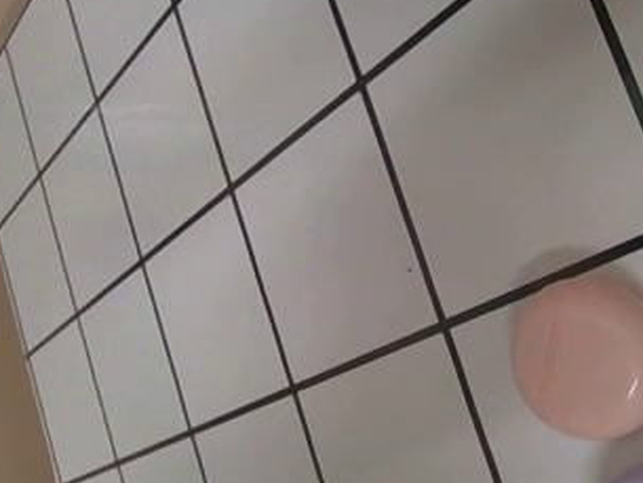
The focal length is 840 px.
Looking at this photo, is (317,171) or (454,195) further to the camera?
(317,171)

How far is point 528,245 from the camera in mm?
277

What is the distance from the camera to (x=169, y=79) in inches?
17.13

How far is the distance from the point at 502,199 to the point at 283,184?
0.119 metres

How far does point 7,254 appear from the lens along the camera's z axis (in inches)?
24.80

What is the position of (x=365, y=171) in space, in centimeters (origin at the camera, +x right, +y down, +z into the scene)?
(1.8, -2.7, 33.2)

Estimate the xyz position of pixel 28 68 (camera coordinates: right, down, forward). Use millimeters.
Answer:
(-196, -115, 568)

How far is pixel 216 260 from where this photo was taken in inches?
16.47

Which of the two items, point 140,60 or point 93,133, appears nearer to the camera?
point 140,60

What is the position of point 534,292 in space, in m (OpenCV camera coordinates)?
(0.071, 0.017, 0.276)

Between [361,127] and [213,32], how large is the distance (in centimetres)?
11.1

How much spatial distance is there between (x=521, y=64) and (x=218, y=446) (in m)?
0.258

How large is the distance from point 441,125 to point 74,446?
0.391 metres

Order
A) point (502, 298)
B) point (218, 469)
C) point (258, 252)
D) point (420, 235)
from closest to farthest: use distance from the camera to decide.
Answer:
point (502, 298) → point (420, 235) → point (258, 252) → point (218, 469)

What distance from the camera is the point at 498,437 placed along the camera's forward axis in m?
0.292

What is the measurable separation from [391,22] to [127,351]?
0.274m

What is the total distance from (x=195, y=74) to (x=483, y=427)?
227 millimetres

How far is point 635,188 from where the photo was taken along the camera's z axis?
246 millimetres

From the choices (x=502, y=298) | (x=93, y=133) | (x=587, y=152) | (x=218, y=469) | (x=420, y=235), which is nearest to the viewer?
(x=587, y=152)

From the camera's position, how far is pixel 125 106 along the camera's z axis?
1.549 feet

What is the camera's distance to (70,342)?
0.560m

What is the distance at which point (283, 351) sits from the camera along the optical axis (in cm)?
38.3

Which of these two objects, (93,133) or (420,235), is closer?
(420,235)
